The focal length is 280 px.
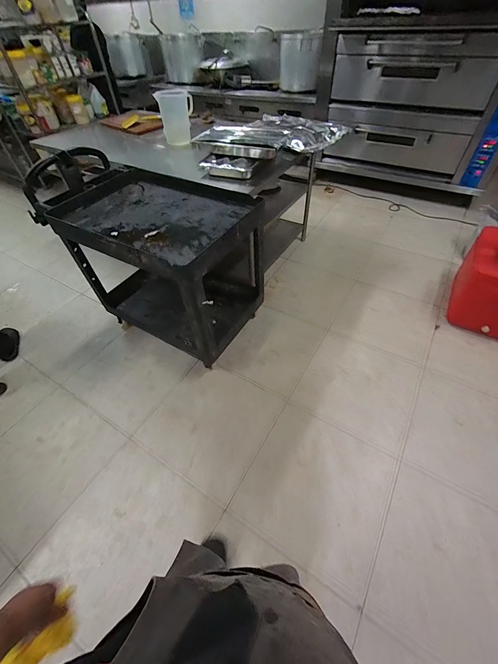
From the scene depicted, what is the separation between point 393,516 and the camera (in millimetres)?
1180

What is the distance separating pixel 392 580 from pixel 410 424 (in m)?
0.657

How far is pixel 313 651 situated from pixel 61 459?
4.883 feet

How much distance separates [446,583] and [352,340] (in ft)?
3.885

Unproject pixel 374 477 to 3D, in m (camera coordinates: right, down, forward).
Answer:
(0.571, 0.658, 1.277)

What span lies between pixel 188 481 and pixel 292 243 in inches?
78.25

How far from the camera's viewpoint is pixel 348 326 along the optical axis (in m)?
1.896

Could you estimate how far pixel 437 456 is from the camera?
1347 millimetres

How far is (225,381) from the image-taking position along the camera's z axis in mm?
1599

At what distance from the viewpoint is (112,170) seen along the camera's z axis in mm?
1691

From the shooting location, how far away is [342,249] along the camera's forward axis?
96.38 inches

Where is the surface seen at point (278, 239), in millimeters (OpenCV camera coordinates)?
(248, -769, 2328)

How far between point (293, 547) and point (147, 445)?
803 millimetres

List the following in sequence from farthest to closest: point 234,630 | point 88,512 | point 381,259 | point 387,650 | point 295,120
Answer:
point 381,259 > point 295,120 > point 88,512 > point 387,650 > point 234,630

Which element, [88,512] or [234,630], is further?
[88,512]

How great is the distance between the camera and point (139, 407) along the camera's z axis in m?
1.552

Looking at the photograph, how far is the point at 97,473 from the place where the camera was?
52.21 inches

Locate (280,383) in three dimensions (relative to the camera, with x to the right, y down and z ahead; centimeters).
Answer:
(18.0, 29.4, 159.9)

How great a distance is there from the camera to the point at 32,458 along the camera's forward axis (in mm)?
1344

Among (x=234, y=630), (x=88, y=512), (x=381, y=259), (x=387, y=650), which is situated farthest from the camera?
(x=381, y=259)

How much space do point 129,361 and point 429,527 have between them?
5.692ft

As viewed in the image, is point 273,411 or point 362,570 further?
point 273,411
